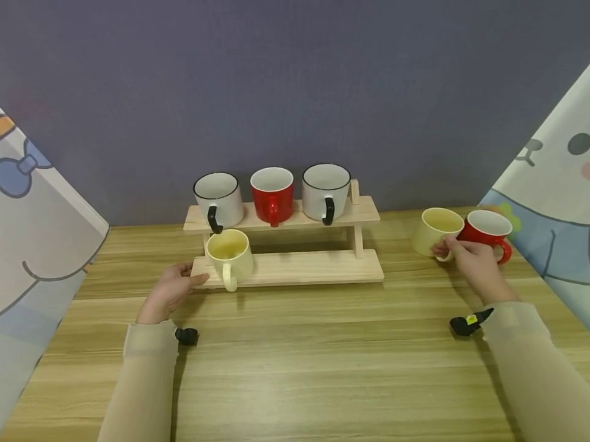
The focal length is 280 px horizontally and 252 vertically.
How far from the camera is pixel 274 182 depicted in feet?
1.652

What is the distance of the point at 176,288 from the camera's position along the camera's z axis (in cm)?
48.1

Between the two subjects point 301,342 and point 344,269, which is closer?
point 301,342

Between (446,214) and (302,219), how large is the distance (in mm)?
303

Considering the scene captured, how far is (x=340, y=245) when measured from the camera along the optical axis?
68.1cm

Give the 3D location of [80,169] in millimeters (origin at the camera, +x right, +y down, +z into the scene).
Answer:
(-447, -120, 537)

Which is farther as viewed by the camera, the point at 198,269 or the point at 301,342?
the point at 198,269

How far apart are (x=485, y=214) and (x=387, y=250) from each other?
206 mm

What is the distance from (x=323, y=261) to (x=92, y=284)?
1.722ft

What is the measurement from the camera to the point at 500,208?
72.8 cm

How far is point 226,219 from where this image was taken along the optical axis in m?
0.524

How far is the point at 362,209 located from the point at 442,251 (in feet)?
0.641

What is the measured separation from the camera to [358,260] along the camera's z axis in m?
0.593

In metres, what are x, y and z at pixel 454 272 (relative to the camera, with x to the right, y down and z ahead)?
(0.335, 0.121, 0.626)

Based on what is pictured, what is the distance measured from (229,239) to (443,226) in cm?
44.4

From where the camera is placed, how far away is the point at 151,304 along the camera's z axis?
1.455 ft

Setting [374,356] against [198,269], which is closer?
[374,356]

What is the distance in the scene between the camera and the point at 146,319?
1.419ft

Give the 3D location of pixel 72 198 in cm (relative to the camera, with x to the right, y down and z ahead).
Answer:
(-49.4, -5.6, 57.0)

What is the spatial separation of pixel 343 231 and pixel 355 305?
201 mm

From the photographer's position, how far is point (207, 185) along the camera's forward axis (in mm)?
498
